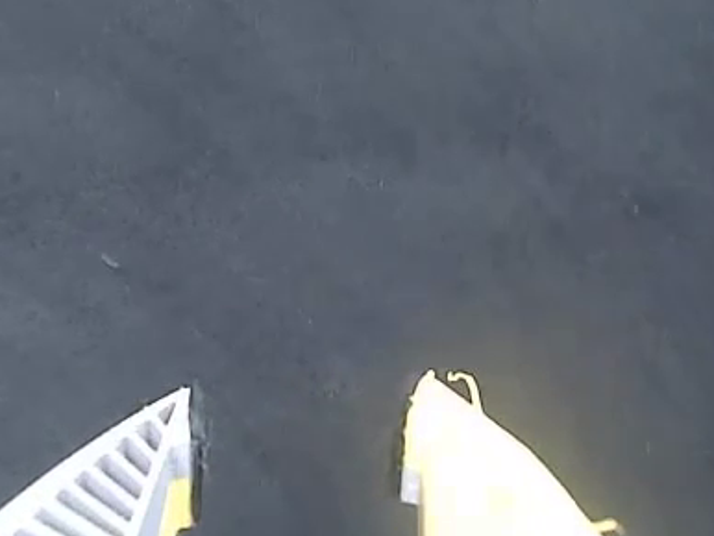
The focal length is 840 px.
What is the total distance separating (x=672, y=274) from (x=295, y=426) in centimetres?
9.6

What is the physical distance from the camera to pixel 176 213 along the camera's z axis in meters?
0.19

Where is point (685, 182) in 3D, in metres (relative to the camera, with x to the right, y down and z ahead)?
(0.078, -0.021, 0.210)

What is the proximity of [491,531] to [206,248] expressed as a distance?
11.1 cm

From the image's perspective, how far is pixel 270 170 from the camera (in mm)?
196

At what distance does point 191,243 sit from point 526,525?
0.374 ft

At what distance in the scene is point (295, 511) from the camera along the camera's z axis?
18.4 centimetres

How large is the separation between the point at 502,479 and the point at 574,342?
9.8 centimetres

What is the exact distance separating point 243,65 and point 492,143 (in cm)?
6.2

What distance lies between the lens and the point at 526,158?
205 mm

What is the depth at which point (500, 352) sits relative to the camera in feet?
0.65

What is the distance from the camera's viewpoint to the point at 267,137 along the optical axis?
19.7cm

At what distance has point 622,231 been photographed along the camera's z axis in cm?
20.6

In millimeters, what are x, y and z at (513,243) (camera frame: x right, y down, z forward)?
(37, -6, 201)

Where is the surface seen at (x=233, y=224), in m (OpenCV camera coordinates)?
(-0.028, -0.010, 0.192)

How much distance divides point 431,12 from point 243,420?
108 mm

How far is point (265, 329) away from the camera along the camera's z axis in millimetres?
190

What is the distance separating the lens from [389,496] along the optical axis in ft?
0.62
